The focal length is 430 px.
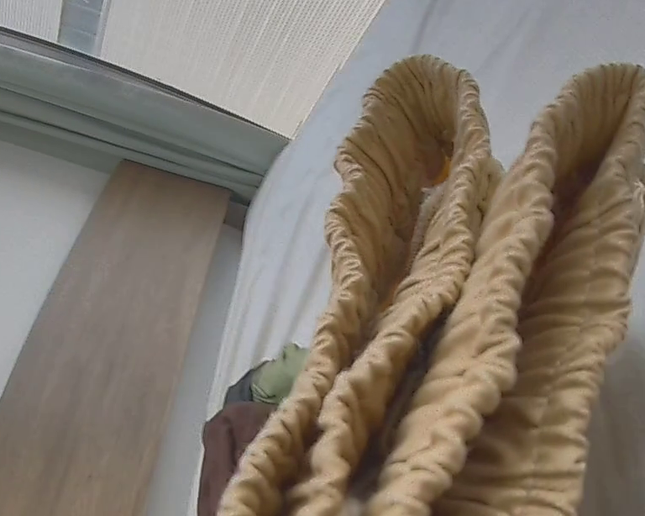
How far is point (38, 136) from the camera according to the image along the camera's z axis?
4.209 ft

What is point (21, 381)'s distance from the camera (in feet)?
2.784

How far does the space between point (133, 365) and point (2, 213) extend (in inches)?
26.16

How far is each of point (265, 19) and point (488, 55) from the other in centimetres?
88.0

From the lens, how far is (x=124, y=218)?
1.246 m

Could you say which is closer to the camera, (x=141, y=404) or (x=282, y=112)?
(x=141, y=404)

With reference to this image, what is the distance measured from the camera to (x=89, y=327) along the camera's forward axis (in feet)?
3.290

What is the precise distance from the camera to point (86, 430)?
84.9cm

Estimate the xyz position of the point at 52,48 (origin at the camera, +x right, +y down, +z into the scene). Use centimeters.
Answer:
(-84.0, -69.9, 120.0)

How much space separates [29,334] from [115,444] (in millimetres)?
353

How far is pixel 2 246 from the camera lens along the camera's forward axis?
1067 millimetres

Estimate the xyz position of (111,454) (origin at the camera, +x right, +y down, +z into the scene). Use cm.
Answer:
(-47.4, 42.7, 84.1)

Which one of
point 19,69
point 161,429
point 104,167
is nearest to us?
point 161,429

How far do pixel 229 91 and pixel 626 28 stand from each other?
3.891ft

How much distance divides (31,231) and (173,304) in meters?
0.502

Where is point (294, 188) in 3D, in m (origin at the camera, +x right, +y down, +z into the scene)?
(-0.065, -0.163, 1.025)

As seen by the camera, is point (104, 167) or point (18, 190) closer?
point (18, 190)

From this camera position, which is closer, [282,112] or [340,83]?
[340,83]

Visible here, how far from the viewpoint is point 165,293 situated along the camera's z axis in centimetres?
115.7

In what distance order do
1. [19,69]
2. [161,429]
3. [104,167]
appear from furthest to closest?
[104,167], [19,69], [161,429]

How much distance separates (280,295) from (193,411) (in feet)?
1.422

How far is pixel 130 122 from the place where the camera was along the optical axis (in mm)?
1245

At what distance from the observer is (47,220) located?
1.190 m
